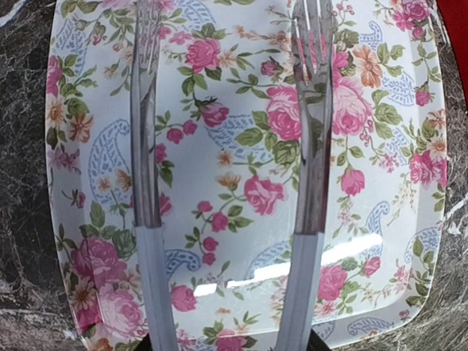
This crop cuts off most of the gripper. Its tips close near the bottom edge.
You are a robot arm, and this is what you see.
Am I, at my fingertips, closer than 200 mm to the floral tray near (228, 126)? yes
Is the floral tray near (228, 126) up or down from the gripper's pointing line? up
